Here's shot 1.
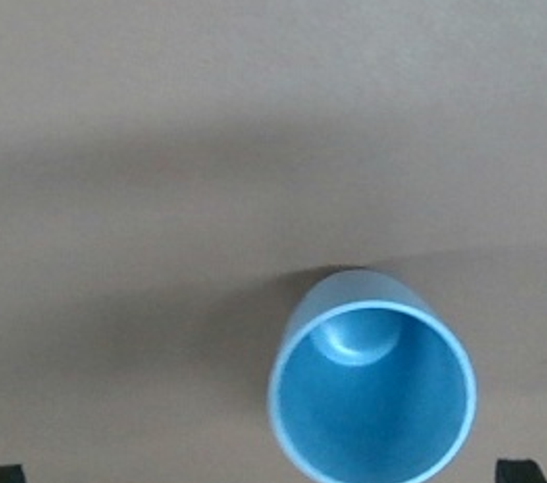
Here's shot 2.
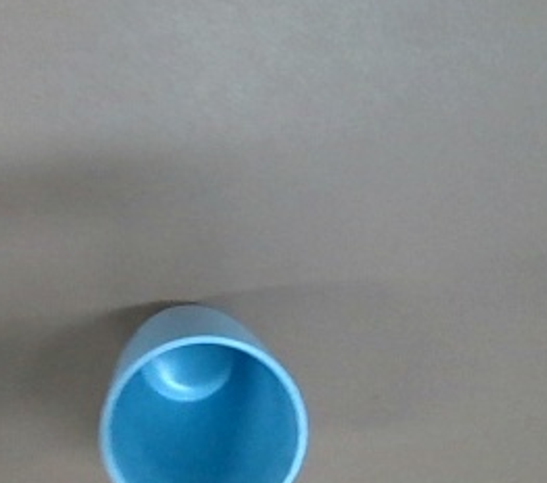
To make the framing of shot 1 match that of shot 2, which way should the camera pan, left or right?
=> Right
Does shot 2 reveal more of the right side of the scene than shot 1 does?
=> Yes
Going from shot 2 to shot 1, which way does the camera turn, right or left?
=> Left
